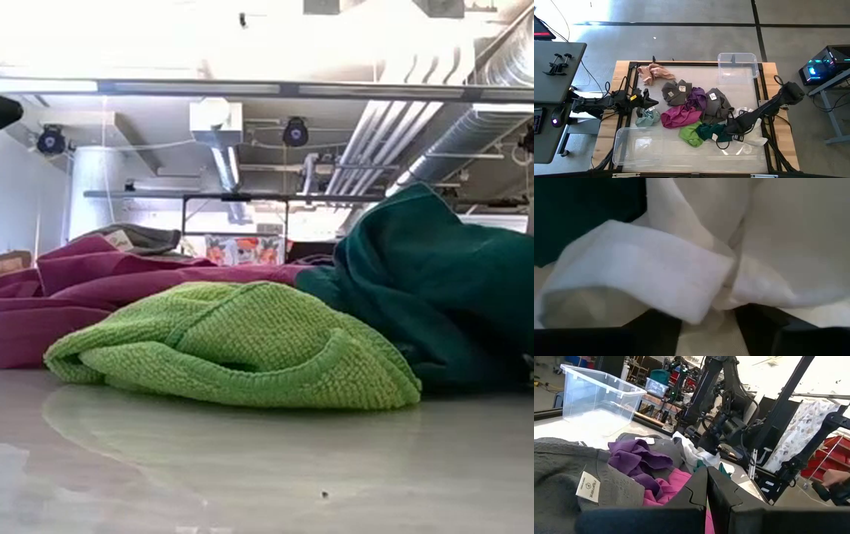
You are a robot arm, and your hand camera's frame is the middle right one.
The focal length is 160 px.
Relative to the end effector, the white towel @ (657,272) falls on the left.
